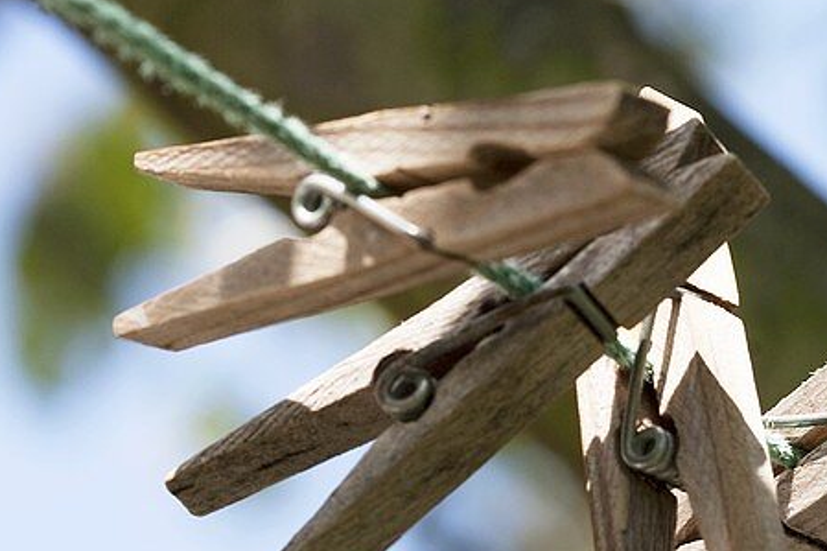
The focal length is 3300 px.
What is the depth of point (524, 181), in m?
0.320
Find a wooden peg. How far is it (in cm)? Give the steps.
Location: (352, 378)
Opposite edges: (186, 509), (713, 144)
Apparent span = sqrt((713 - 186)**2 + (509 - 144)**2) = 641 px
Real span ~ 6.8 cm
Depth = focal length * real span / apparent span = 3300 * 6.8 / 641 = 35.0 cm
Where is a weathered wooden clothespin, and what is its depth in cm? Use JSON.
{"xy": [470, 375], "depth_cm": 34.5}
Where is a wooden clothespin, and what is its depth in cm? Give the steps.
Location: (398, 225)
Opposite edges: (115, 321), (654, 144)
Apparent span = sqrt((654 - 115)**2 + (321 - 144)**2) = 567 px
Real span ~ 5.7 cm
Depth = focal length * real span / apparent span = 3300 * 5.7 / 567 = 33.2 cm
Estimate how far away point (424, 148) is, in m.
0.331
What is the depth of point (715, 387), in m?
0.355
